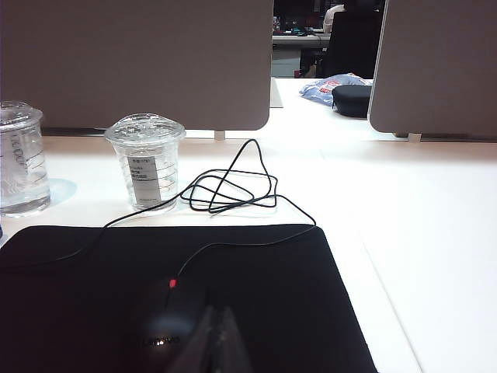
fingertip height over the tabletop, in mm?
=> around 169 millimetres
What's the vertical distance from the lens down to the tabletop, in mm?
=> around 245 millimetres
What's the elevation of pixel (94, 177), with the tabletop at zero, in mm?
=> around 0 millimetres
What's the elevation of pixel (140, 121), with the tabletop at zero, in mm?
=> around 111 millimetres
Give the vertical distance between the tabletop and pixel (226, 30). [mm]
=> around 208 millimetres
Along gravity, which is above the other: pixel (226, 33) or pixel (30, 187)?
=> pixel (226, 33)
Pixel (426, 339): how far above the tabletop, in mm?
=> around 0 millimetres
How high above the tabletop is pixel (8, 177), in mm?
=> around 56 millimetres
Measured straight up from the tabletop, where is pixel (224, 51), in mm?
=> around 172 millimetres
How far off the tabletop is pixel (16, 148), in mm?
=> around 91 millimetres
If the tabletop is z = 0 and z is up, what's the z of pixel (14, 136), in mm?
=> around 106 millimetres
